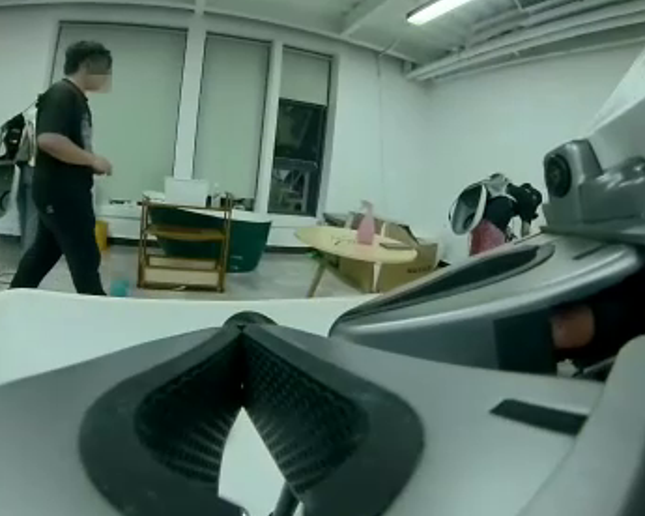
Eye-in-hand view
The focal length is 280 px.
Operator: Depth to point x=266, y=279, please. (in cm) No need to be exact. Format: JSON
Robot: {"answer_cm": 264}
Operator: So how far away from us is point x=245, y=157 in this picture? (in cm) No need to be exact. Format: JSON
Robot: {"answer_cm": 305}
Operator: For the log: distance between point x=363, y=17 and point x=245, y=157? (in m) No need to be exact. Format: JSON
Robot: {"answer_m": 2.04}
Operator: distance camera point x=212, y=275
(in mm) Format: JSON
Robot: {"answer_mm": 2098}
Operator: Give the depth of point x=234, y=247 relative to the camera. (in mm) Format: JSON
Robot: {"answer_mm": 2503}
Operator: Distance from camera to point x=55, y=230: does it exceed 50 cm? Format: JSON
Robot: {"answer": true}
